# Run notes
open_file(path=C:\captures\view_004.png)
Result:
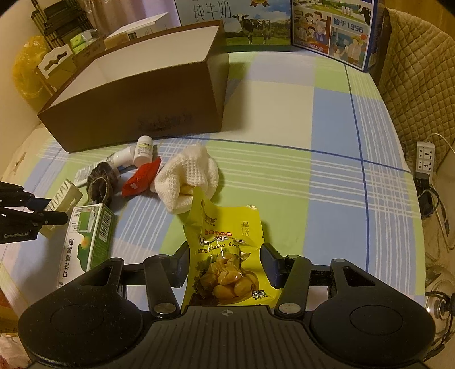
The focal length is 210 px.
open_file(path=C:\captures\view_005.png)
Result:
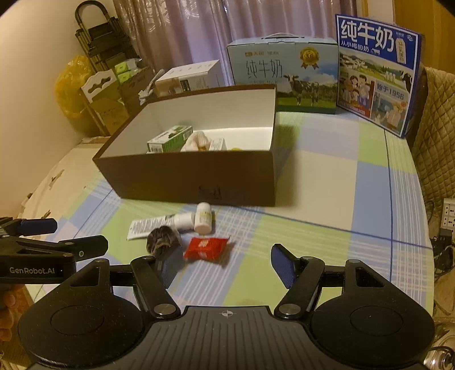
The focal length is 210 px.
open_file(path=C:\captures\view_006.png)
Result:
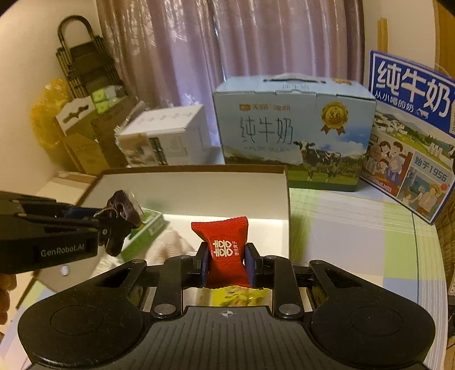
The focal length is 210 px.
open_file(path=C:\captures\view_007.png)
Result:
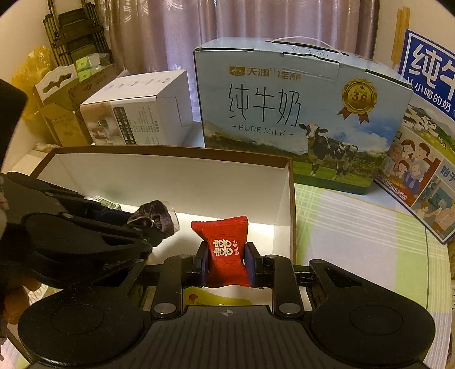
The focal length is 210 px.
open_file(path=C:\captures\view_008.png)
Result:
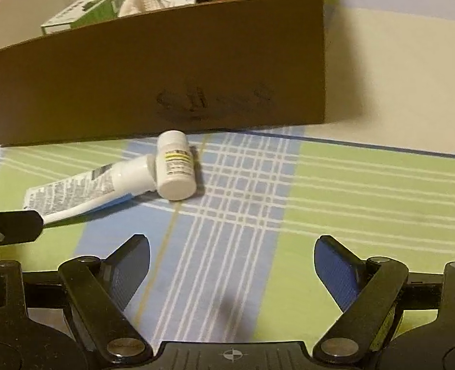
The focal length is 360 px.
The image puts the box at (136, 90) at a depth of 25.7 cm.
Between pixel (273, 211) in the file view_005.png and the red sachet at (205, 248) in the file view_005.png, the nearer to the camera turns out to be the red sachet at (205, 248) in the file view_005.png.
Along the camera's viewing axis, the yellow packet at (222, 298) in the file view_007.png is 21.9 cm out.
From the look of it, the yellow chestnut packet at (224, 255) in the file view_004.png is 13.3 cm from the camera.
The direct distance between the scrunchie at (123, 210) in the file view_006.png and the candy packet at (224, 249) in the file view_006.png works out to 10.6 cm.
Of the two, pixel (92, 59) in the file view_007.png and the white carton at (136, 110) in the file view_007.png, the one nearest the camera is the white carton at (136, 110) in the file view_007.png.
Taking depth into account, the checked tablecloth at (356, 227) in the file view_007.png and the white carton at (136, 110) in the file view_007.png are 38.4 cm apart.
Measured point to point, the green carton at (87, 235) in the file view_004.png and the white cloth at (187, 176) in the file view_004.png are 14.0 cm apart.
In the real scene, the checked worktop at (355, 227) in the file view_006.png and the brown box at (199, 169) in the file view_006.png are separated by 29.0 cm, point to point.
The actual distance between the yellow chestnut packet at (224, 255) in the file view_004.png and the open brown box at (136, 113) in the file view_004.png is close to 25.4 cm.
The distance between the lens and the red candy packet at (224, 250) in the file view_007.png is 13.3 cm.
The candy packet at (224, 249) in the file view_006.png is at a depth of 13.3 cm.
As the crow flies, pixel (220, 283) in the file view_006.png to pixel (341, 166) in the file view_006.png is 33.7 cm.
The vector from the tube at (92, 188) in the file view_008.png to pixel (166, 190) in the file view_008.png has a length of 6.3 cm.
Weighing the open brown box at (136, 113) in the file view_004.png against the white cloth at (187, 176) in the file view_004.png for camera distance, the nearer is the white cloth.
